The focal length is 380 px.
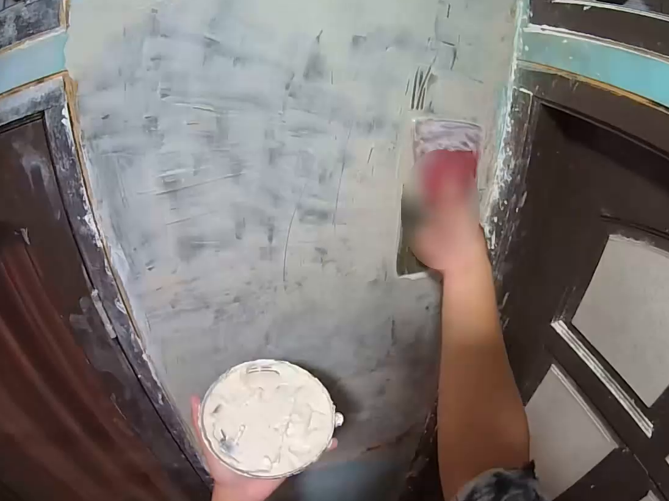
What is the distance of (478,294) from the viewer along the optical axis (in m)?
0.401

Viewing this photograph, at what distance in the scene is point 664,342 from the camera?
0.360 m

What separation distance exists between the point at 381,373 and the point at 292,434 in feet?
1.254

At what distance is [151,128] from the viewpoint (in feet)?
1.209

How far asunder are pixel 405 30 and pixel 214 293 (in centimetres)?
43.4

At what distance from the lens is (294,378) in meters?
0.440

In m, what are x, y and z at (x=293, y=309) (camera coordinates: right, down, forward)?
(-0.064, 0.091, 0.575)

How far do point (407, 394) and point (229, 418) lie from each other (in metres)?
0.537

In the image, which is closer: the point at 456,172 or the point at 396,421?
the point at 456,172

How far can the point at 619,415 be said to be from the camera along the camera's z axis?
0.436 meters

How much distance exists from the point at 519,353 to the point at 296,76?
65.5 cm

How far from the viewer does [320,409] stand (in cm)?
40.8

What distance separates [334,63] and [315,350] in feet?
1.514

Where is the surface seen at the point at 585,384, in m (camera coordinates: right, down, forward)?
(0.443, 0.232, 0.521)

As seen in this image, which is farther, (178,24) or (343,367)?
(343,367)

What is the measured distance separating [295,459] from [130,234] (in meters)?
0.331

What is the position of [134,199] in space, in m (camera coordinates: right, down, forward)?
(-0.240, -0.064, 0.404)

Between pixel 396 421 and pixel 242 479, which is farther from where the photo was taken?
pixel 396 421

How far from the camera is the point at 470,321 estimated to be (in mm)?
393

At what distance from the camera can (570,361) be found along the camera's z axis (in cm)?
55.9

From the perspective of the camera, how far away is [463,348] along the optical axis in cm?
38.5

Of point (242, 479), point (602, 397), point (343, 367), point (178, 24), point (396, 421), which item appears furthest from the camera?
point (396, 421)

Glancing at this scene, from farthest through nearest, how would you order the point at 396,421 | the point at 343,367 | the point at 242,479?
1. the point at 396,421
2. the point at 343,367
3. the point at 242,479
